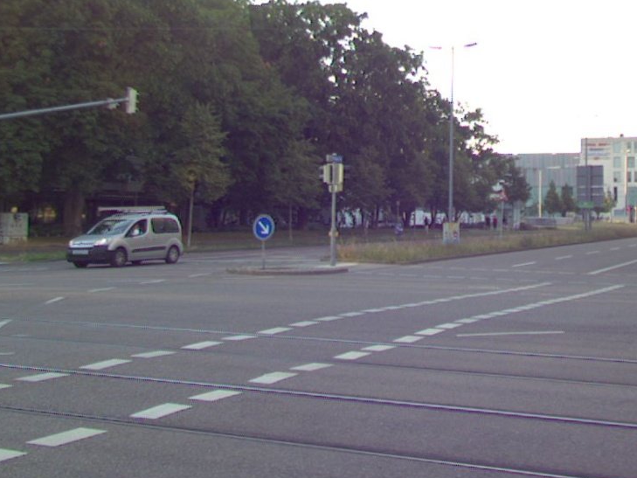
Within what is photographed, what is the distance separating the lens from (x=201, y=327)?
42.2ft

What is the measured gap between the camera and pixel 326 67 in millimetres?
69334

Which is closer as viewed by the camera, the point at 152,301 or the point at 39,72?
the point at 152,301

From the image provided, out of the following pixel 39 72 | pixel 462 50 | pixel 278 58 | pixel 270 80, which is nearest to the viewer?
pixel 462 50

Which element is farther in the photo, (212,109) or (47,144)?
(212,109)

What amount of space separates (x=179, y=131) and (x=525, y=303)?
3551cm

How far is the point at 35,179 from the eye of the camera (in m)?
40.6

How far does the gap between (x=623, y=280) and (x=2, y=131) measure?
86.7ft

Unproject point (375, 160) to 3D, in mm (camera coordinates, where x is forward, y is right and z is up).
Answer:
(70176, 4728, 6211)

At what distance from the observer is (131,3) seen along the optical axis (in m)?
46.1

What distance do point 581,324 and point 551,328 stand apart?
0.78 metres

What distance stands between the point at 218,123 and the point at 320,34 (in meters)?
19.1

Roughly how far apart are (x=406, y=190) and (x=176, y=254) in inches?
1617

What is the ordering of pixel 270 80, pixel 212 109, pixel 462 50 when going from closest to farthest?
pixel 462 50
pixel 212 109
pixel 270 80

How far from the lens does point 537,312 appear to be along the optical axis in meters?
14.8

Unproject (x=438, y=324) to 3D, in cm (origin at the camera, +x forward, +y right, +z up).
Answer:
(1270, 177, -121)

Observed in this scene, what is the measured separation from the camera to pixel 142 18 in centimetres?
4435

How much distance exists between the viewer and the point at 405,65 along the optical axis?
71.2 meters

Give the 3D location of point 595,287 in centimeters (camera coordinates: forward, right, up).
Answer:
(2237, 731, -125)

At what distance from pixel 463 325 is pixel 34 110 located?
31.8m

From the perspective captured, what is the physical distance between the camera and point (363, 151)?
6545 cm

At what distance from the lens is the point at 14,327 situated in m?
13.1

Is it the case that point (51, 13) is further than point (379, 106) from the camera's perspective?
No
